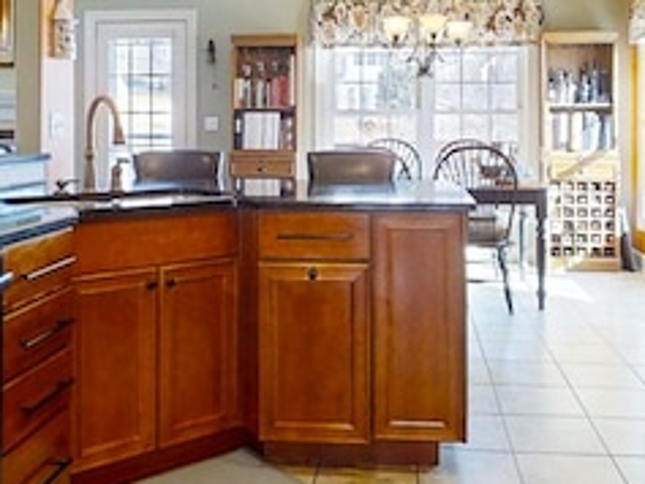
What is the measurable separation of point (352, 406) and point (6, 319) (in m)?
1.16

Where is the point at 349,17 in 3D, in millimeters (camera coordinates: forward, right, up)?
(6090, 226, 1880)

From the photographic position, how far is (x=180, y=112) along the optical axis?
6.45 metres

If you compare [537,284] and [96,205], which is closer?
[96,205]

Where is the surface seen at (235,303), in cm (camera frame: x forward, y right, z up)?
(262, -29, -19)

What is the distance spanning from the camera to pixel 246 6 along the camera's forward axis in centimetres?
627

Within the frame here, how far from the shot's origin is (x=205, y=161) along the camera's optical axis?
3462 millimetres

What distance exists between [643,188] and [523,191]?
1.59m

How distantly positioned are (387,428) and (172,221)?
0.97 meters

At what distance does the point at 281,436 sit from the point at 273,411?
0.08 meters

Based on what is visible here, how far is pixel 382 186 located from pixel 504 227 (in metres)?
2.12

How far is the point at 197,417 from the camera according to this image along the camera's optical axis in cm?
259

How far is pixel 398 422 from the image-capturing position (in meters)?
2.60

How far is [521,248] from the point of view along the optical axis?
5596mm

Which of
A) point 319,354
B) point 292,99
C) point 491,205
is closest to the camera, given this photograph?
point 319,354

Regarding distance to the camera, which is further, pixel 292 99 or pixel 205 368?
pixel 292 99

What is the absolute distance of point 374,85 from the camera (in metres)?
6.34

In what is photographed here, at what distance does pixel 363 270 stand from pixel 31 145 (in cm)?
151

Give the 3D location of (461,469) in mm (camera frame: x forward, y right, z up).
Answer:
(2669, 466, -735)

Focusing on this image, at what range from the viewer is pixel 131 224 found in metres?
2.35

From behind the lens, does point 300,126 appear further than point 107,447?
Yes

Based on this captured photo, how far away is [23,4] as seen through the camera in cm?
305

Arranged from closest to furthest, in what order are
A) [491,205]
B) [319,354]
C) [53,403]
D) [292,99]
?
1. [53,403]
2. [319,354]
3. [491,205]
4. [292,99]
